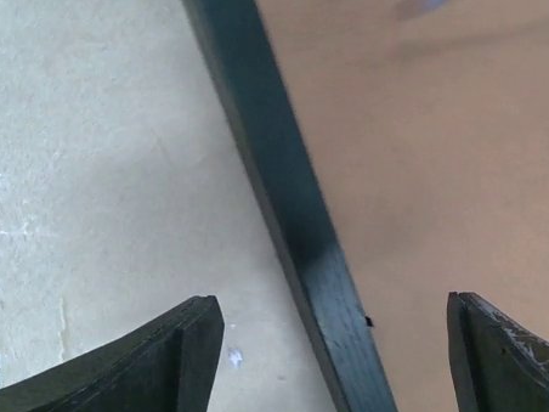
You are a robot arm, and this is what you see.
At what distance from the camera does the spot at [541, 148] appear? (in meters)
0.212
How long would a straight line from the spot at [541, 148] to the spot at [418, 191] be? (in meters)
0.063
distance from camera to the spot at [493, 41]? (in meters)
0.204
